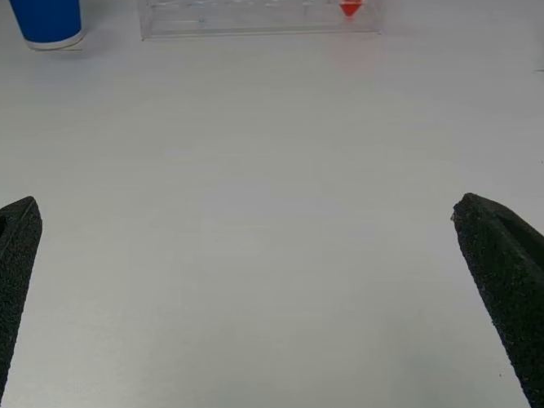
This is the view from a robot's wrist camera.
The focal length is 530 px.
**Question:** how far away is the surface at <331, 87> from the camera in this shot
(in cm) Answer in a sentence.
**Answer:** The z-distance from the camera to the surface at <331, 87> is 44.8 cm.

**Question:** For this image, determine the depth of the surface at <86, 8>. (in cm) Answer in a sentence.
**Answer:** The camera is separated from the surface at <86, 8> by 59.3 cm.

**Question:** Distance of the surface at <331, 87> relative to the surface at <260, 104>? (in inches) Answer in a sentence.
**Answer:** The surface at <331, 87> lies at a distance from the surface at <260, 104> of about 2.6 in.

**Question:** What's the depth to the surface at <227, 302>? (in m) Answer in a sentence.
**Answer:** Looking through the camera, the surface at <227, 302> is about 0.268 m away.

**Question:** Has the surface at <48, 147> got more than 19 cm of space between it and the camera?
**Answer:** yes

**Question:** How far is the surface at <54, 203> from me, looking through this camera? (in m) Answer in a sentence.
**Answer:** From where the picture was taken, the surface at <54, 203> is about 0.322 m away.

